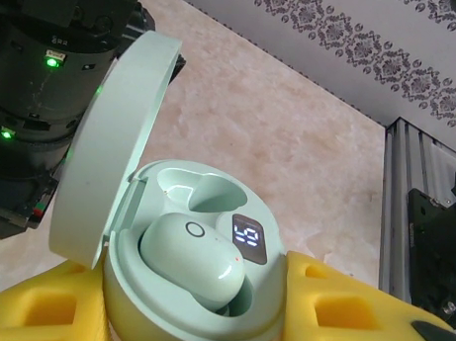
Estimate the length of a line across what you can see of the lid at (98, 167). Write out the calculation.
Real span ≈ 5.0 cm
Edges: (62, 255), (155, 33)
Apparent span = √((155 - 62)² + (255 - 33)²) = 241 px
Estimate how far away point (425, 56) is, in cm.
65.9
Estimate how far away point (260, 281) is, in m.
0.079
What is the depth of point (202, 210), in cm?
10.7
